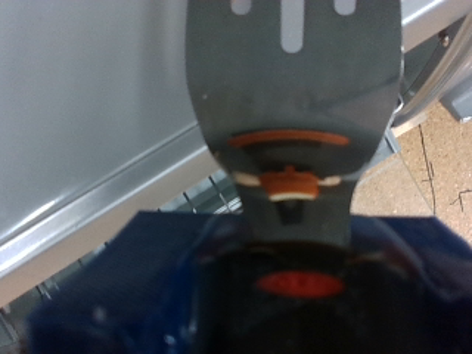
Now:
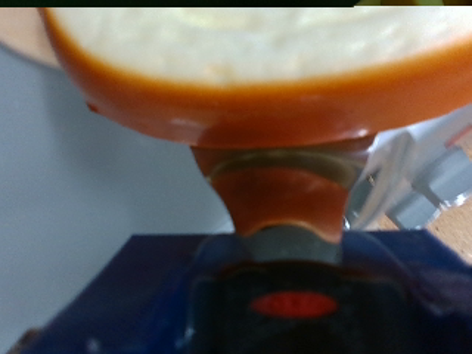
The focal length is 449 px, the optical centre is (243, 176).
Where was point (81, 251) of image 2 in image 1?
[141, 74]
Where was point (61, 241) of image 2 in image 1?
[119, 61]
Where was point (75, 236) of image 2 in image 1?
[135, 57]
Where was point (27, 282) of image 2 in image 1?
[84, 101]
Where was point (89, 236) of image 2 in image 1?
[149, 59]
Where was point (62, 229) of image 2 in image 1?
[121, 48]
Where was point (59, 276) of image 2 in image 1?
[118, 98]
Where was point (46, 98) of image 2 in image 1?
out of view
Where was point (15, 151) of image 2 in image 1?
out of view
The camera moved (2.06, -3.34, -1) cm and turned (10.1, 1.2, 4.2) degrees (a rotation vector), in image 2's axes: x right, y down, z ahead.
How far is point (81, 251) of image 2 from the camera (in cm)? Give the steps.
Same point in image 1: (141, 74)
Lens distortion: small
With the camera's turn undone = (141, 74) rotated by (-10.1, -1.2, -4.2) degrees = (129, 162)
Disparity in y = 162 - 251 = -89 px
Pixels from centre = 162 - 176 = -14 px
Depth = (focal length · move down - pixels from centre · move ahead) / disparity = (449 · (-3.34) - (-14) · (-1)) / (-89) = (-1499.66 - 14) / (-89) = -1513.66 / (-89) = 17.0 cm
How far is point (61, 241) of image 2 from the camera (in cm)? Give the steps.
Same point in image 1: (119, 61)
Lens distortion: small
With the camera's turn undone = (119, 61) rotated by (-10.1, -1.2, -4.2) degrees = (107, 151)
Disparity in y = 151 - 241 = -90 px
Pixels from centre = 151 - 176 = -25 px
Depth = (focal length · move down - pixels from centre · move ahead) / disparity = (449 · (-3.34) - (-25) · (-1)) / (-90) = (-1499.66 - 25) / (-90) = -1524.66 / (-90) = 16.9 cm
